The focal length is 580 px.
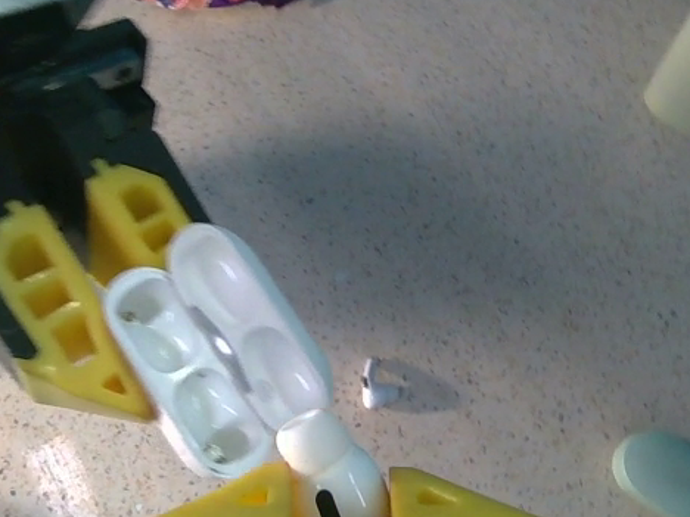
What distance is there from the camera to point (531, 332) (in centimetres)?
37.5

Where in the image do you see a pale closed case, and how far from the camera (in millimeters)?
(673,479), 311 millimeters

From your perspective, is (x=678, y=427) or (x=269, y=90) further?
(x=269, y=90)

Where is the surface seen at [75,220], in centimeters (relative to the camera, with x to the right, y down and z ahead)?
(-8.0, -1.1, 17.1)

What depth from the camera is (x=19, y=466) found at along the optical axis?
350mm

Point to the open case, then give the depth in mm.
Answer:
(210, 351), 150 mm

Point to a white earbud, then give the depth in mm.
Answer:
(336, 492), 81 mm

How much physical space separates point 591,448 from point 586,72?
290mm

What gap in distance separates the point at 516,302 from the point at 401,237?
0.089 meters

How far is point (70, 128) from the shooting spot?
0.156 m

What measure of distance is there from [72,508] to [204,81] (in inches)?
12.97

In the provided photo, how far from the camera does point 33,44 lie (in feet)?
0.391

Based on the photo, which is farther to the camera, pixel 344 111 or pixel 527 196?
pixel 344 111

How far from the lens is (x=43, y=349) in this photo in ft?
0.459

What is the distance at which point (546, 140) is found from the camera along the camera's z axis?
1.434ft

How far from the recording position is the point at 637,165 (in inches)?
16.72

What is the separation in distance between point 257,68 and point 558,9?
0.256 metres

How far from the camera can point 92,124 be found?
159 millimetres

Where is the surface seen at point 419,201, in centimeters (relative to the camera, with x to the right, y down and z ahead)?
(5.3, -4.1, 41.9)

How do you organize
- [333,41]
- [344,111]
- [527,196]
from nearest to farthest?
[527,196] → [344,111] → [333,41]
